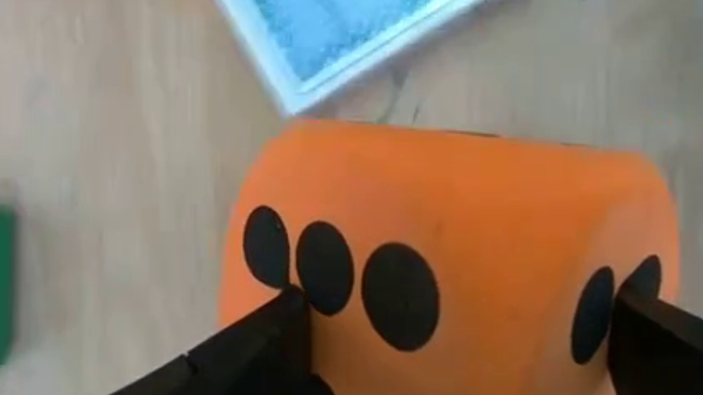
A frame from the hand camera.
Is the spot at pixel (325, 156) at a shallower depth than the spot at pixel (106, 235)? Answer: Yes
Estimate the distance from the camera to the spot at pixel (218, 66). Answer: 20.2 cm
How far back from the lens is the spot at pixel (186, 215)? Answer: 20.7 cm
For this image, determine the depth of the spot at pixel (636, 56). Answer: 17.1 cm
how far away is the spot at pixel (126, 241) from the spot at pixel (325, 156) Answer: 14.1 cm
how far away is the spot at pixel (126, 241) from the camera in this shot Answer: 21.2 cm
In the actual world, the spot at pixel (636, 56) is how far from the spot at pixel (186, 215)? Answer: 16.7 cm
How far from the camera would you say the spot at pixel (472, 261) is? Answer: 7.7 cm
